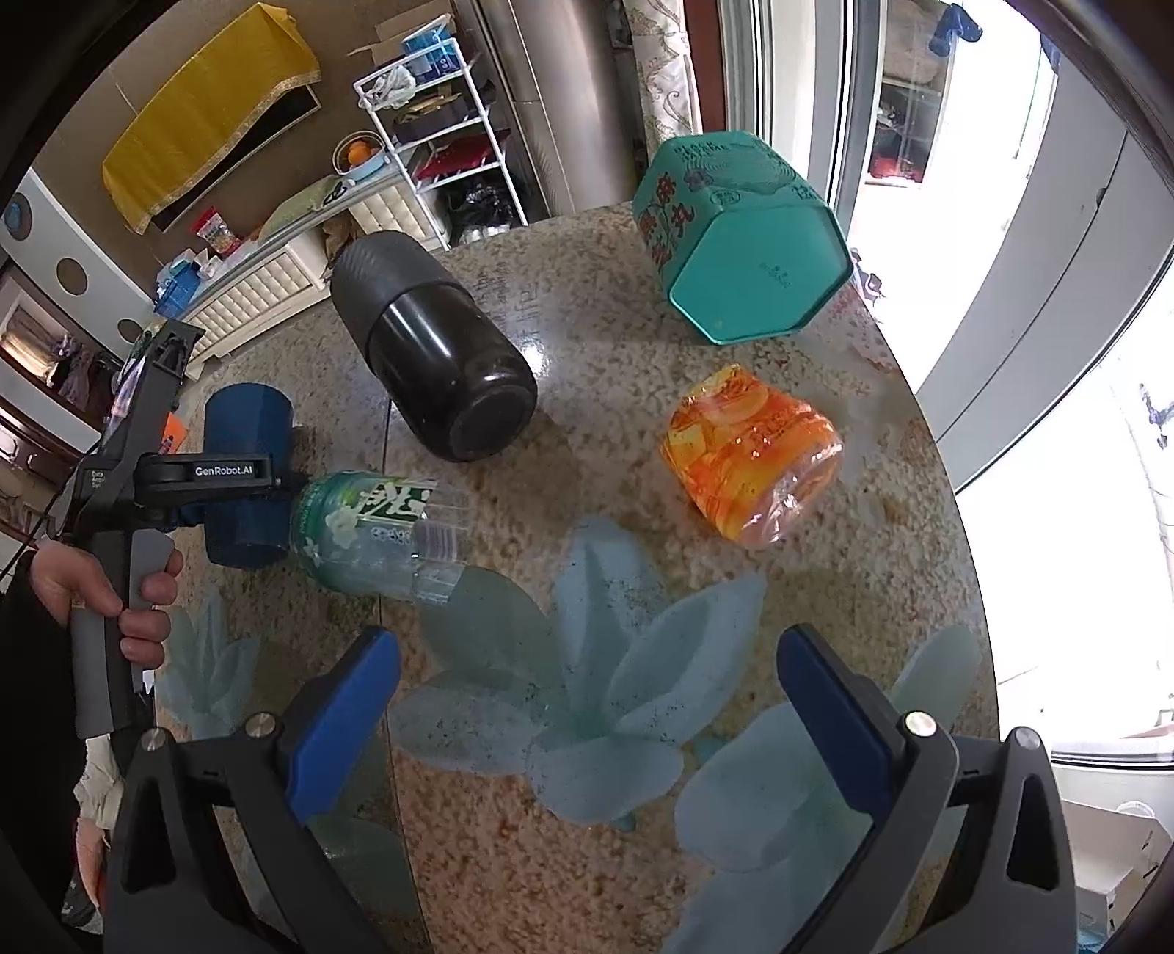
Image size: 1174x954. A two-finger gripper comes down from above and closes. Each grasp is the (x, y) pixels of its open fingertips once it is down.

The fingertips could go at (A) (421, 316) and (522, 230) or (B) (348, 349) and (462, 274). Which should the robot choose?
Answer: B

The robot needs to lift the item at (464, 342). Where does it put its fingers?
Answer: [[358, 379], [478, 283]]

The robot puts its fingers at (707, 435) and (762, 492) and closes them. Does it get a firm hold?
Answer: No

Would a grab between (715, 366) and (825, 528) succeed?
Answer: Yes

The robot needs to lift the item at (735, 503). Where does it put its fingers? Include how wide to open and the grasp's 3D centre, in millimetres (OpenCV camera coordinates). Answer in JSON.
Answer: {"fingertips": [[688, 380], [817, 532]], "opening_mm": 89, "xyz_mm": [67, -20, 182]}

